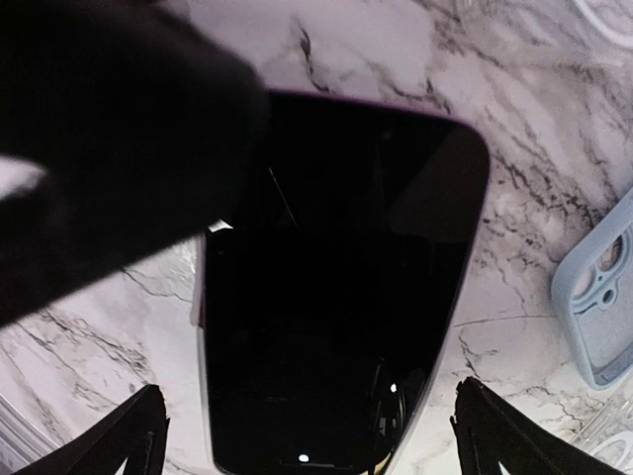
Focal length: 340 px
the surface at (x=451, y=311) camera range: 10.5 centimeters
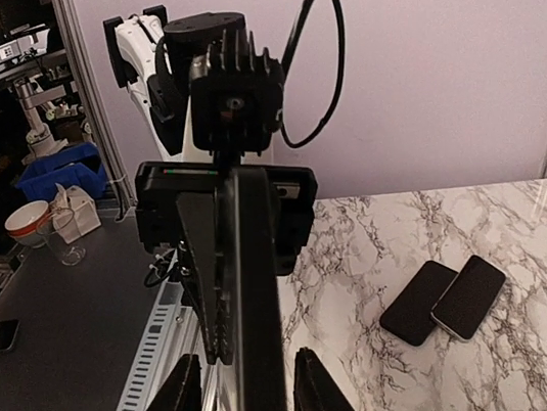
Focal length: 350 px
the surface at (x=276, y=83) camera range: 12.7 centimeters
